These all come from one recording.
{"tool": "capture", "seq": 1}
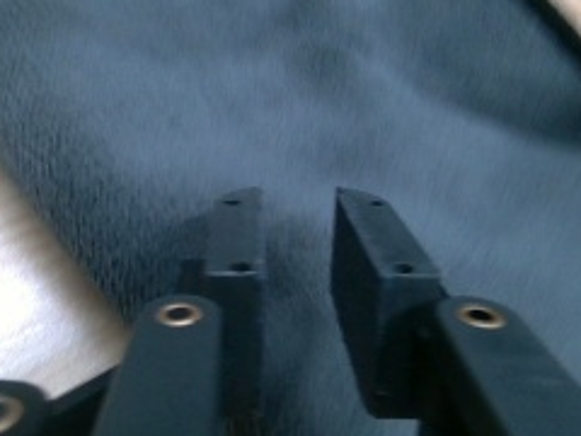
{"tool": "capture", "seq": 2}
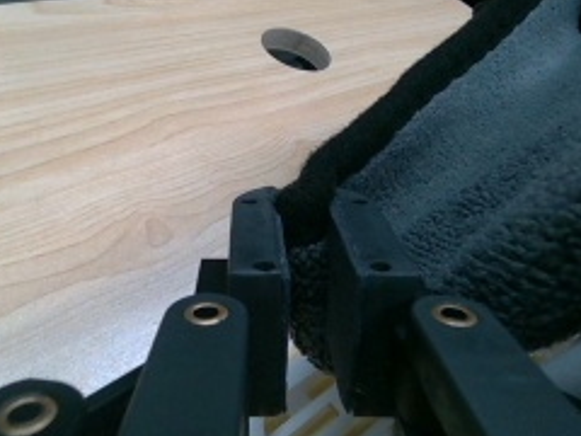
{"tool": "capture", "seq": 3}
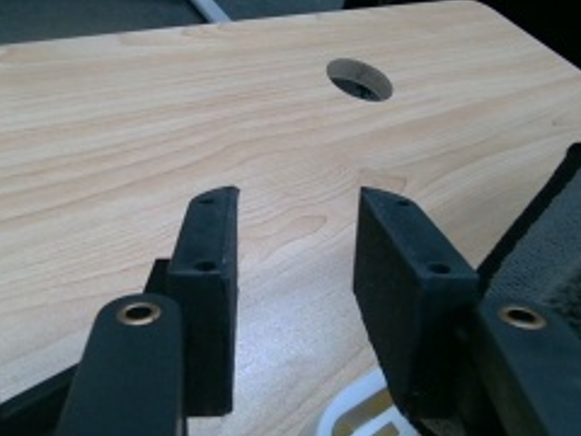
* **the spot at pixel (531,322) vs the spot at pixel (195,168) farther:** the spot at pixel (195,168)
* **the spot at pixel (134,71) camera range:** 30.7 cm
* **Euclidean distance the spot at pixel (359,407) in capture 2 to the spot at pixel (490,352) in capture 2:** 2.6 cm
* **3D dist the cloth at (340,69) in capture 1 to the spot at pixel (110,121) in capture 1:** 8.9 cm
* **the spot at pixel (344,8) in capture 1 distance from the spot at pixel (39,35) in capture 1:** 10.9 cm
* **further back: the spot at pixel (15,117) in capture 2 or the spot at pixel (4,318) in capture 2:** the spot at pixel (15,117) in capture 2
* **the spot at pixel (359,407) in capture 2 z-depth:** 8.2 cm
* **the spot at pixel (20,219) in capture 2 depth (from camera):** 19.9 cm
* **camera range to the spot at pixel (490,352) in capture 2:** 6.3 cm
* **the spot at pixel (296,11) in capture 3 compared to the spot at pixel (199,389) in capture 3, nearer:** the spot at pixel (199,389) in capture 3
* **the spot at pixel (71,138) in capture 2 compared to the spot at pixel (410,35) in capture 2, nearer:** the spot at pixel (71,138) in capture 2
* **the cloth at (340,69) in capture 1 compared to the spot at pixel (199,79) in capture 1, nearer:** the spot at pixel (199,79) in capture 1
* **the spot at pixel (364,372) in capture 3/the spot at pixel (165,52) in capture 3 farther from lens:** the spot at pixel (165,52) in capture 3
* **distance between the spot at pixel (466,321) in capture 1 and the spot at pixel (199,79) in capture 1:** 10.8 cm
